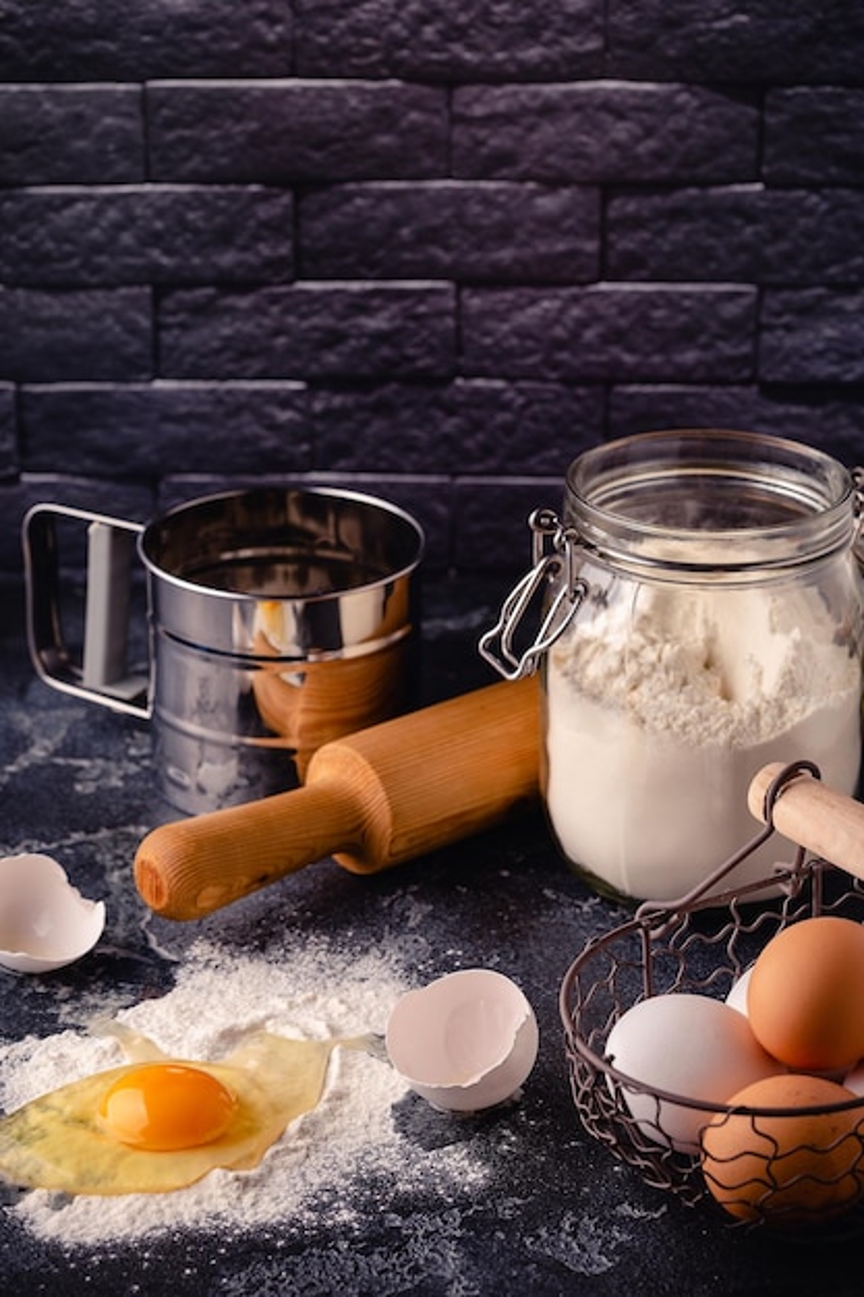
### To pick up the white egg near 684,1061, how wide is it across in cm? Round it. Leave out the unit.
4

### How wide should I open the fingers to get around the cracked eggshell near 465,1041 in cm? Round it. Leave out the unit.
5

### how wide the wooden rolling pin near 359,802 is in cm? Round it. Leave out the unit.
5

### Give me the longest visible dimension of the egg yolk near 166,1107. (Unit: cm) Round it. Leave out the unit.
4

